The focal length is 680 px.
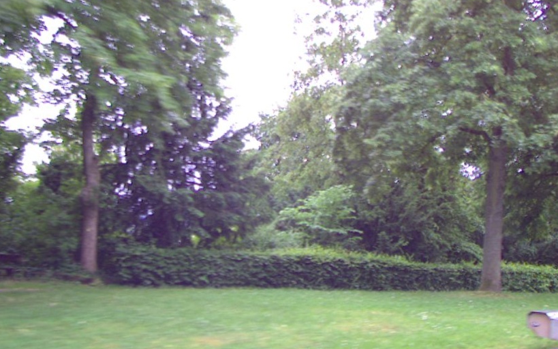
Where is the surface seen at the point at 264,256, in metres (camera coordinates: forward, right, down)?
(21.23, -0.46, 2.49)

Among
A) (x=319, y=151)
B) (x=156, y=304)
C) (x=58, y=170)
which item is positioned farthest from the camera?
(x=319, y=151)

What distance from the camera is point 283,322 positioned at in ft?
30.0

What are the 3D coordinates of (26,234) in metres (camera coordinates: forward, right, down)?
(21.32, -8.21, 1.87)

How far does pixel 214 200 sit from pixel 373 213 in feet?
35.3

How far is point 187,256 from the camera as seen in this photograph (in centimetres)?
1892

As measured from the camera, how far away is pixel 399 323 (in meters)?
9.66

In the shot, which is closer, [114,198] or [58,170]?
[114,198]

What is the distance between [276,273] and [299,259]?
4.19ft

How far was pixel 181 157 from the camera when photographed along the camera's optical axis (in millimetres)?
20430

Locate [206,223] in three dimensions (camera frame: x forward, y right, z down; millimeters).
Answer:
(20252, -2213, 1430)

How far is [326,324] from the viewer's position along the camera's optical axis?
9.23 metres

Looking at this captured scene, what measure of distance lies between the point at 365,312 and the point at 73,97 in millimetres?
11199

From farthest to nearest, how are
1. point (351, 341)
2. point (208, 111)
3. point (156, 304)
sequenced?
point (208, 111), point (156, 304), point (351, 341)

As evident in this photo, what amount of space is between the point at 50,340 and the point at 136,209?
13.7 metres

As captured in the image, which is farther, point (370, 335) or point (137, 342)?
point (370, 335)

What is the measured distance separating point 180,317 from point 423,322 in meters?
3.54

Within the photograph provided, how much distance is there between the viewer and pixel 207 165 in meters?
20.2

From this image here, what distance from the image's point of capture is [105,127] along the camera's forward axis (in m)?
19.8

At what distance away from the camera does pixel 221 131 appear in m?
21.7

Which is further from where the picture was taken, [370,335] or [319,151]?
[319,151]

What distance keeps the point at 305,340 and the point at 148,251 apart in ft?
35.5

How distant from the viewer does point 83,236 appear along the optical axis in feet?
61.7
